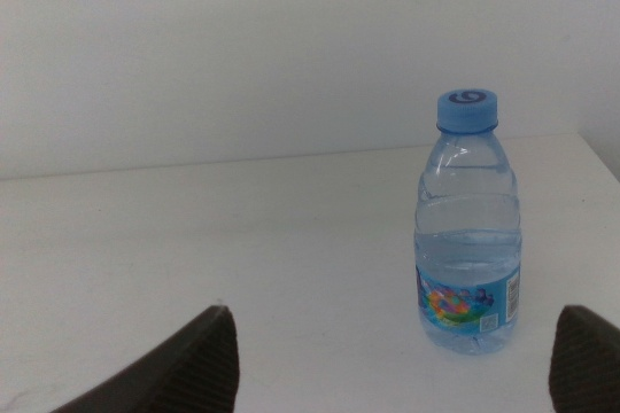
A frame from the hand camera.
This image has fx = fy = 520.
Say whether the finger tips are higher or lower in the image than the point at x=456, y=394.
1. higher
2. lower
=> 1. higher
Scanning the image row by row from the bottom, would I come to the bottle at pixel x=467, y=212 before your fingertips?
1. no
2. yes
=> 1. no
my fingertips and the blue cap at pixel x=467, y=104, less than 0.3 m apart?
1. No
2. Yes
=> 2. Yes
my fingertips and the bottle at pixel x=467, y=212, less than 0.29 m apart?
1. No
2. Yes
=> 2. Yes
